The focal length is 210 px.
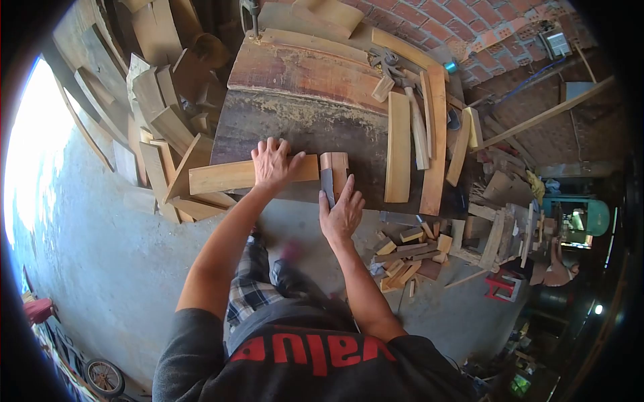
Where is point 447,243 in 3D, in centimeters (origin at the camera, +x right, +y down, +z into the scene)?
(99.3, 33.1, 140.3)

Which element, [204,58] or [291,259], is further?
[291,259]

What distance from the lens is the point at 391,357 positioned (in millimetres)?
215

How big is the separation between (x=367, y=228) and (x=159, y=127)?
1301mm

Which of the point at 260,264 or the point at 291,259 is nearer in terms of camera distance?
the point at 260,264

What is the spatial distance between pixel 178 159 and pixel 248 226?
60.1cm

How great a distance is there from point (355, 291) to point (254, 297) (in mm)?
276

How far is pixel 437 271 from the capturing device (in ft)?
4.83

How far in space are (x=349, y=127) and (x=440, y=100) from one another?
348 millimetres

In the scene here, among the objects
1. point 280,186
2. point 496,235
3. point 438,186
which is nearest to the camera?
point 280,186

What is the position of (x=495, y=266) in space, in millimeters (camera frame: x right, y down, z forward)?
(1270, 472, 1056)

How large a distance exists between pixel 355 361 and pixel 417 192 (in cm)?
50.2

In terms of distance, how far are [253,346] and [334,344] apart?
0.11 metres

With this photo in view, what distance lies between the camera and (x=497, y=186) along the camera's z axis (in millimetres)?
1302

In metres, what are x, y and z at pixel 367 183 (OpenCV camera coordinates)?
(0.123, -0.050, 0.550)

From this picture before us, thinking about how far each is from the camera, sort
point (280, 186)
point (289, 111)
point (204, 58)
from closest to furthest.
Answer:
1. point (280, 186)
2. point (289, 111)
3. point (204, 58)

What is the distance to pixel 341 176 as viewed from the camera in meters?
0.48

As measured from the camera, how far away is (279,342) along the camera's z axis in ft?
0.69

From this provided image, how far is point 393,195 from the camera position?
21.74 inches

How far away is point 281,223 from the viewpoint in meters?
1.30

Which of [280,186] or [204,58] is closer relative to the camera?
[280,186]

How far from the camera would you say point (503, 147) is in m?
1.34

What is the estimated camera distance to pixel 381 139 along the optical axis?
56.1cm
